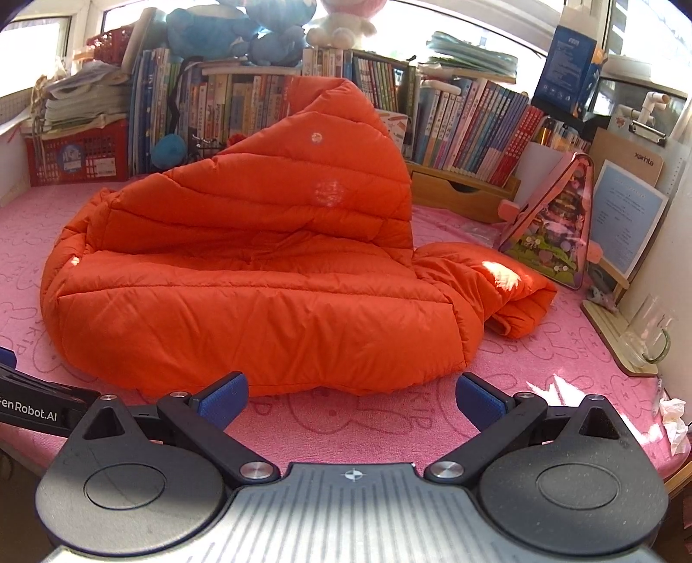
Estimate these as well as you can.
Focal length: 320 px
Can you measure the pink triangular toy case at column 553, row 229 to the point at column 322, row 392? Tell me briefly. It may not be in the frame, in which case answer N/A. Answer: Best guess: 498 millimetres.
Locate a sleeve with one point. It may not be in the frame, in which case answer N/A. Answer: column 497, row 286
